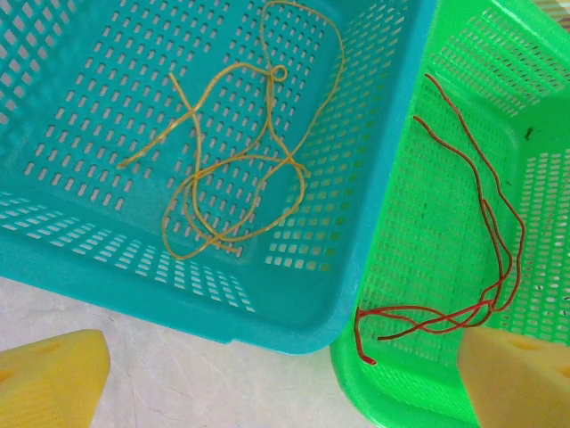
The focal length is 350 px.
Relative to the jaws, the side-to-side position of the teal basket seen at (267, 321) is 0.3 inches left.
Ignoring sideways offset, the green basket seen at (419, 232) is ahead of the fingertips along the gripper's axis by 9.6 inches.
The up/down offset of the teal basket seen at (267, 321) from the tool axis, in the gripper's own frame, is 2.3 inches down.
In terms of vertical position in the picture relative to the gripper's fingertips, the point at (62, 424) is further down.
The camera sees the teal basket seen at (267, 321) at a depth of 7.3 inches.
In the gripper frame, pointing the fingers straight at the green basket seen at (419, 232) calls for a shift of 5.6 inches right and 3.9 inches down.
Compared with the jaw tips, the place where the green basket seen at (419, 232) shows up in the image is higher.
